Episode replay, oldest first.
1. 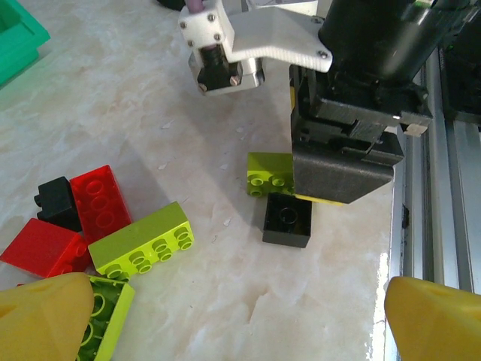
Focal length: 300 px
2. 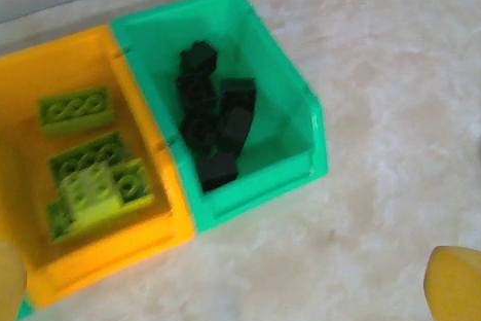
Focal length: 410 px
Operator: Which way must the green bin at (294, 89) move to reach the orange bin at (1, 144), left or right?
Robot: Left.
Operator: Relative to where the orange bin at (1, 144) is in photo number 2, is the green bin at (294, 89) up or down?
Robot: Up.
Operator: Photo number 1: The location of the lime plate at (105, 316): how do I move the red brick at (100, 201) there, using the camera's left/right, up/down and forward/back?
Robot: Right 2.5 cm / down 6.5 cm / back 4.8 cm.
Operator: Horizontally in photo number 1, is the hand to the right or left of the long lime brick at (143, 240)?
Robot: Right.
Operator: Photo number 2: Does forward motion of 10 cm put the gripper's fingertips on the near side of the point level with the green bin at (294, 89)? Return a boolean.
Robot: True
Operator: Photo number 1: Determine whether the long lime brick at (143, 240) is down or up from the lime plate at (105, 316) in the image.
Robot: Up.
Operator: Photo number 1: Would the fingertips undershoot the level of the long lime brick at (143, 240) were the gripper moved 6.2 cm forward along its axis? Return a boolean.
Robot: True
